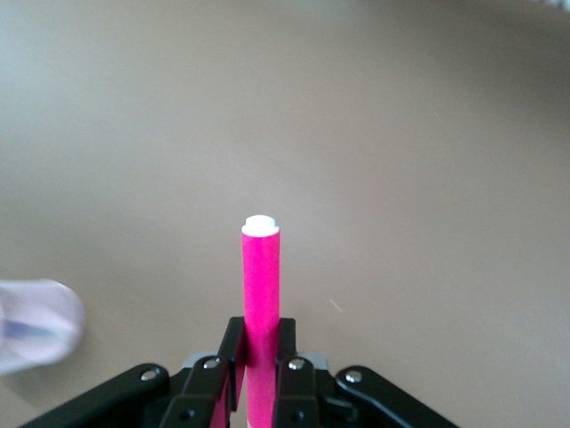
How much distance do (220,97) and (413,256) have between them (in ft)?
0.885

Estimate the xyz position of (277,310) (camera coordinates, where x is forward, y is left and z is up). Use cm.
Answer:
(14.3, 0.4, -3.9)

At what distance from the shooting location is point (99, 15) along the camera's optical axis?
1.443 ft

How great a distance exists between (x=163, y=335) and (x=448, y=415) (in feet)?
0.902

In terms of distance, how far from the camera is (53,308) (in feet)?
1.151

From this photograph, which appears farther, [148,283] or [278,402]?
[148,283]

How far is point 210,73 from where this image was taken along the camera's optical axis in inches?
15.75

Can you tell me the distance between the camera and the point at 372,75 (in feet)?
1.224

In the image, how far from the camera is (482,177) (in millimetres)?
337

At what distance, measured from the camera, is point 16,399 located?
35.1 centimetres

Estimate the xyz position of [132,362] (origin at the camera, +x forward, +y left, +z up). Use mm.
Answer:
(344, 156, -148)

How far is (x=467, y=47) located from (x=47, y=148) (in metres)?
0.492

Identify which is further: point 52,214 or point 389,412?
point 52,214

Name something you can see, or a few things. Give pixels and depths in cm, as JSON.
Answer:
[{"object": "pen", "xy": [261, 294], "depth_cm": 13.6}]

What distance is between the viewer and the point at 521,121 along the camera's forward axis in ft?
1.122

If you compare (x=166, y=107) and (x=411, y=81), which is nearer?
(x=411, y=81)

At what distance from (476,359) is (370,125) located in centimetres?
24.4

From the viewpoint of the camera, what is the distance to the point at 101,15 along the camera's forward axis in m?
0.439
